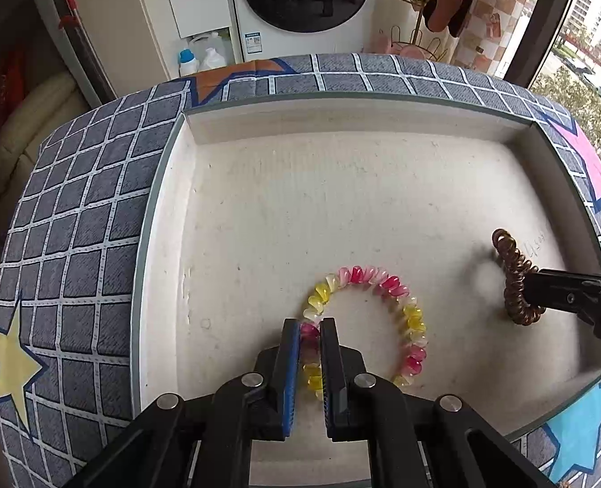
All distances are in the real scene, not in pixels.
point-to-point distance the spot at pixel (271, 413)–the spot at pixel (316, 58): 28.9cm
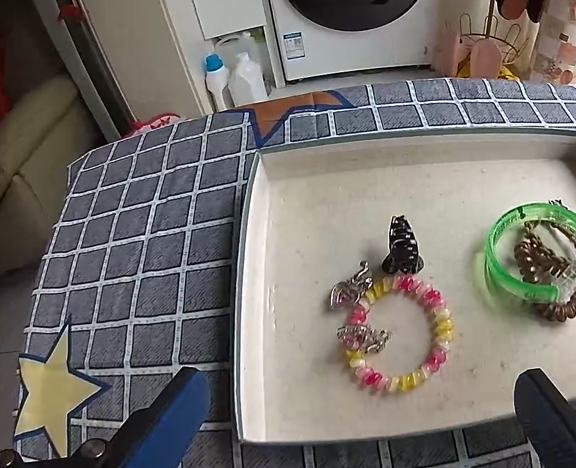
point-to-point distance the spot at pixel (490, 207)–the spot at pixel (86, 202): 39.6cm
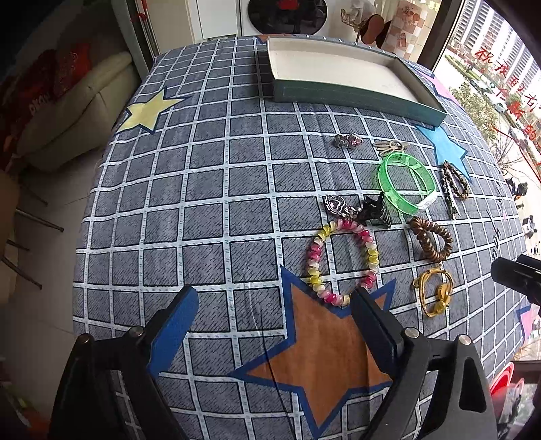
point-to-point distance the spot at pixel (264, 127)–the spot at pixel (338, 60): 27.0cm
